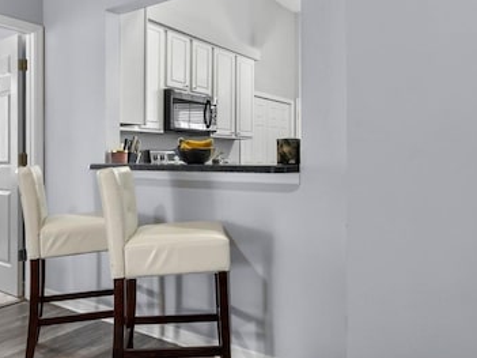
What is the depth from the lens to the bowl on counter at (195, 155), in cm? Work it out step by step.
Opposite edges: (177, 153), (212, 153)
Actual span across the line of sight: about 19.7 cm
Span in the image = 212 - 177 = 35 px
Focal length: about 430 px
Distance from the camera = focal length * actual span / span in the image = 430 * 19.7 / 35 = 242.0 cm
